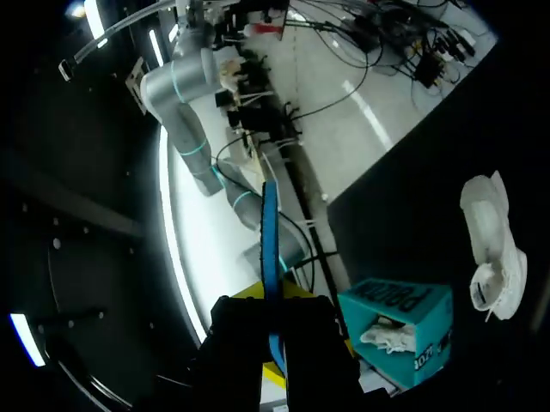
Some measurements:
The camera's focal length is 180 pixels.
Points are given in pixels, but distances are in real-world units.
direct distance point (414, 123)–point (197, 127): 1.2 m
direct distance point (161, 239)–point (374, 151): 3.3 m
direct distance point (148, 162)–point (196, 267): 2.4 m
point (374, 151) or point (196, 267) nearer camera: point (374, 151)
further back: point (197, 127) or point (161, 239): point (161, 239)
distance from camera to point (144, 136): 3.2 m
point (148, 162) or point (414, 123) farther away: point (148, 162)
